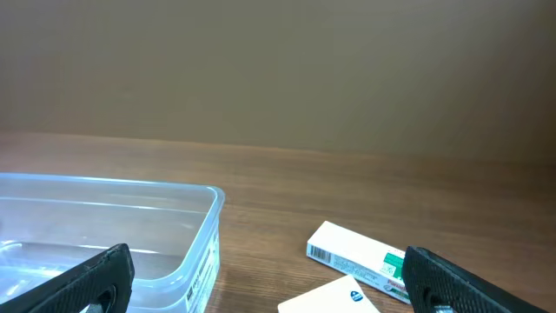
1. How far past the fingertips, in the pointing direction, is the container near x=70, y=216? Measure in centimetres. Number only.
19.7
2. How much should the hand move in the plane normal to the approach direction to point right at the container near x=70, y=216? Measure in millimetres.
244 left / 131 down
